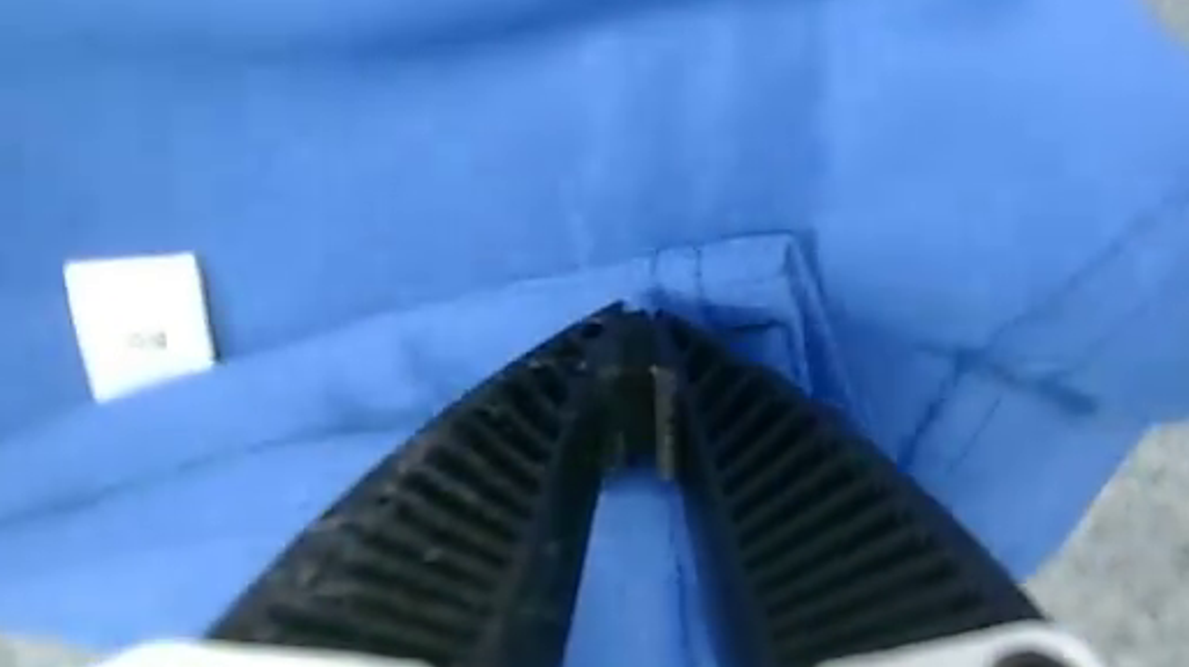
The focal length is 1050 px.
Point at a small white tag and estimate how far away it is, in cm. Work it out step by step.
Pixel: (140, 318)
Edge pixels: (76, 333), (204, 311)
Apparent span = sqrt((204 - 76)^2 + (333 - 311)^2) = 130 px
Real span ≈ 1.8 cm
Depth = focal length * real span / apparent span = 1050 * 1.8 / 130 = 14.5 cm
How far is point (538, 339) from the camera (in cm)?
14.1
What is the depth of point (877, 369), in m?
0.144
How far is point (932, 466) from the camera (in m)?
0.147
